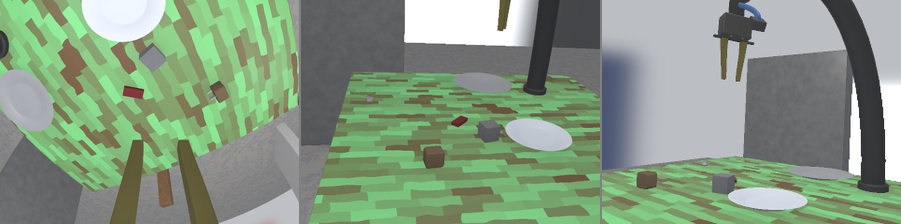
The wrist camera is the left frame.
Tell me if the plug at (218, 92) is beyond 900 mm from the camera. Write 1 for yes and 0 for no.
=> 0
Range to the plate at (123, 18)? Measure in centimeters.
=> I'd say 34.8 cm.
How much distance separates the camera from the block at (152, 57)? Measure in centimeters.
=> Around 36.6 cm.
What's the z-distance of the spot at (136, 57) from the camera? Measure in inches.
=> 16.1 in from the camera.
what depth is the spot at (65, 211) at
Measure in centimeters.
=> I'd estimate 132.6 cm.
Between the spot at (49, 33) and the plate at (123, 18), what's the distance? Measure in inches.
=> Straight line: 7.6 in.
